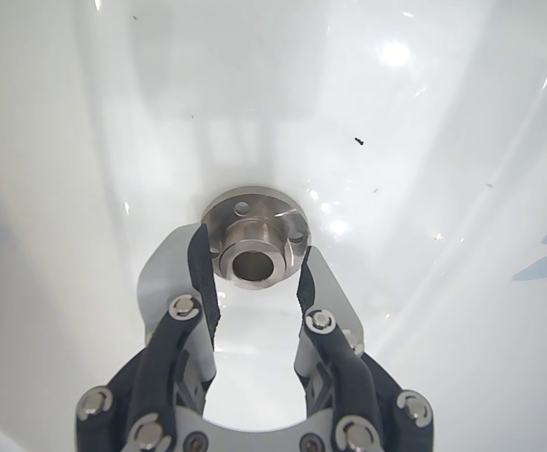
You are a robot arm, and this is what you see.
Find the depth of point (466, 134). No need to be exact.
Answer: 122 mm
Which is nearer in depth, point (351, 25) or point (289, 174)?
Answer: point (351, 25)
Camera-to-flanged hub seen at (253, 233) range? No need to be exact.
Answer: 122 mm
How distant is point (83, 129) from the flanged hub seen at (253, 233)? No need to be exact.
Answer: 84 mm
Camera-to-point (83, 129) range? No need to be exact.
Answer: 111 mm
